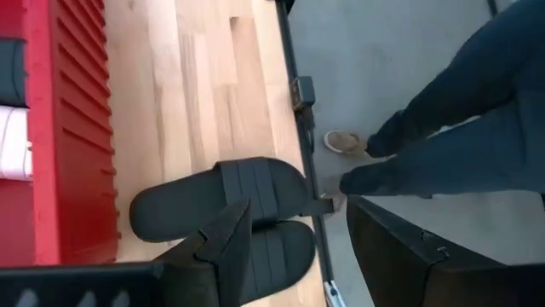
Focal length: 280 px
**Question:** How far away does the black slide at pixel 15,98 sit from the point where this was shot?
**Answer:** approx. 0.353 metres

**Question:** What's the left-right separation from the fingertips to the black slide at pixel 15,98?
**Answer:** 0.346 metres to the left

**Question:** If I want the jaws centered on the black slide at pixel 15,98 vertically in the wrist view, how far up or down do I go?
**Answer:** 0.005 metres up

